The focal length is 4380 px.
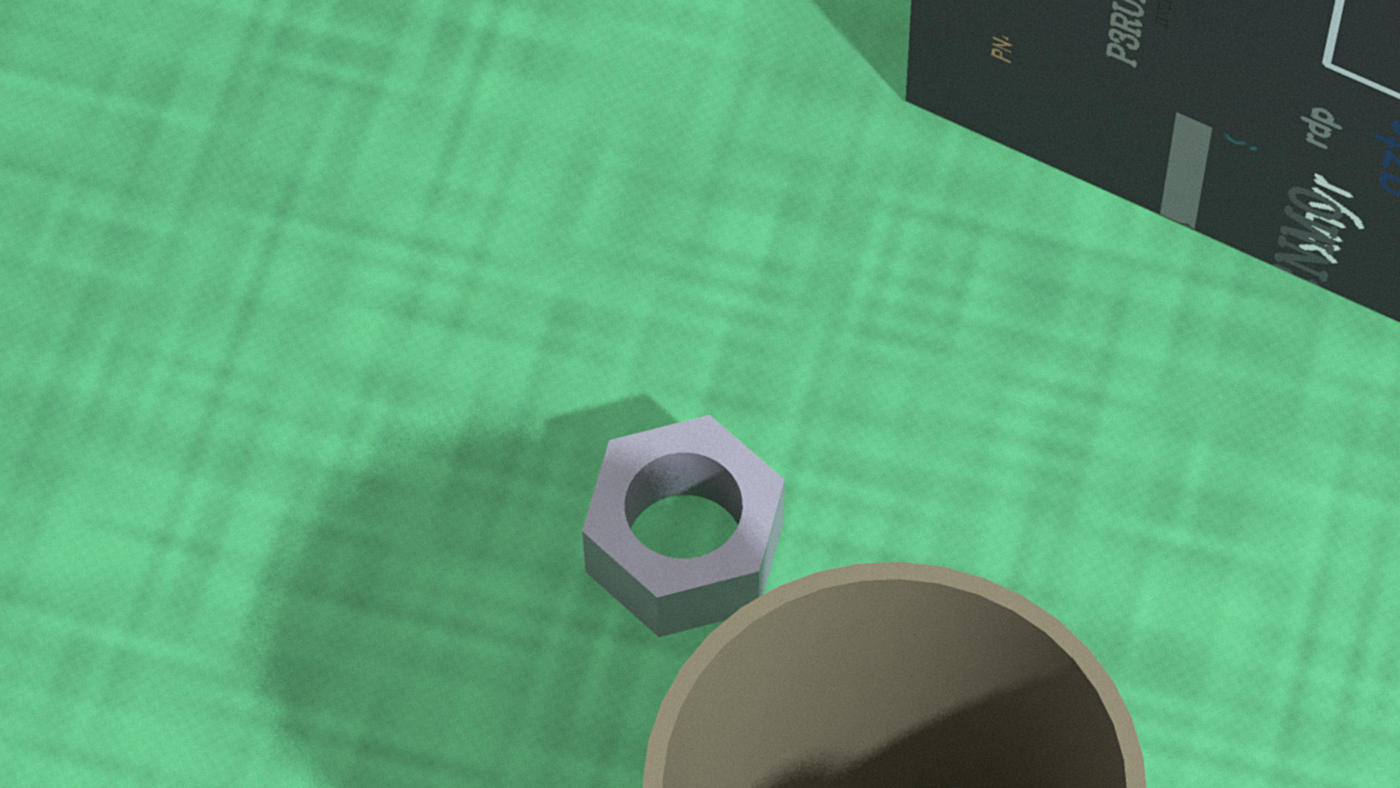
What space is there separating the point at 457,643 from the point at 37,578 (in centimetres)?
7.7

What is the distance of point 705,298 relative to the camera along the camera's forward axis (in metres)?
0.811

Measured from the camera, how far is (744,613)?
26.71 inches

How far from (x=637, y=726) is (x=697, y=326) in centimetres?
8.1

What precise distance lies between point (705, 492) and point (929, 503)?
40mm

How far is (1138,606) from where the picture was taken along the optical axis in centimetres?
78.0

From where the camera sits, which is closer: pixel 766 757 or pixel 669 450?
pixel 766 757

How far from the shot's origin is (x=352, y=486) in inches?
31.23

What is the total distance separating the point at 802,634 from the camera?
0.689 m

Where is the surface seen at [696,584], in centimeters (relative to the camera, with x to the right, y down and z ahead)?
(-0.1, 3.3, 76.4)

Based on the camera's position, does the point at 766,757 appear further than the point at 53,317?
No

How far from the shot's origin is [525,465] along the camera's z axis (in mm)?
795

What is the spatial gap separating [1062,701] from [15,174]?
9.81 inches

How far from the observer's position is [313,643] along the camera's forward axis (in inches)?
30.66

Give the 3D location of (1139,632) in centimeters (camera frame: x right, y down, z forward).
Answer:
(7.8, 4.2, 77.8)

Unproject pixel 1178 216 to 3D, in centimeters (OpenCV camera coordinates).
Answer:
(8.9, -3.3, 81.4)

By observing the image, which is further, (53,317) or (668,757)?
(53,317)

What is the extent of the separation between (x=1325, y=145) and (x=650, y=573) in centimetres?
14.0

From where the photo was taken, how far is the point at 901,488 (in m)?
0.792

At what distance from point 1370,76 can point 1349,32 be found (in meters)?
0.011

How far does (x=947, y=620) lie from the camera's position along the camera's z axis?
2.258 ft
